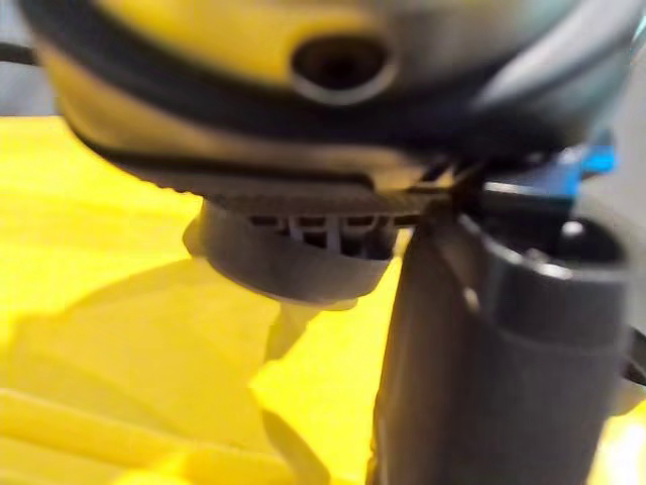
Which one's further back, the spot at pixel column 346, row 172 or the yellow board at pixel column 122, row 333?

The farther one is the yellow board at pixel column 122, row 333.

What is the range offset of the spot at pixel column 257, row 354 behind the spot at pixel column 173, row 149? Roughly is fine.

The spot at pixel column 257, row 354 is farther by 9 centimeters.

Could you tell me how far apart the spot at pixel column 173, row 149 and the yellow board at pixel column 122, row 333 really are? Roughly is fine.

Just about 11 centimeters.

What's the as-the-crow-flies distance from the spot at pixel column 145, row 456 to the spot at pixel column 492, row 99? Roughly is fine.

That's roughly 13 centimeters.

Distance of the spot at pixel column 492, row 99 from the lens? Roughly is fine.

The depth is 4 centimeters.

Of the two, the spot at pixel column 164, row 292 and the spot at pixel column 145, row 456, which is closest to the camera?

It's the spot at pixel column 145, row 456.

